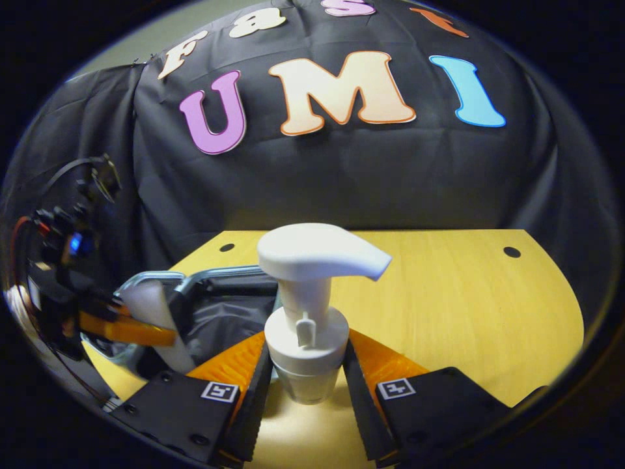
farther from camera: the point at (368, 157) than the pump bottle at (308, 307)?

yes

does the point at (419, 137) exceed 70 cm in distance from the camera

no

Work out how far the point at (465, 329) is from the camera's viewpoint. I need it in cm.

That's 23.5 cm.

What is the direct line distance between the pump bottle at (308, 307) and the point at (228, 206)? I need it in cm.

Looks like 69.9 cm.

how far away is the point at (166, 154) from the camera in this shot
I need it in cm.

Close to 65.5 cm.

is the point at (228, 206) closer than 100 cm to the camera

yes

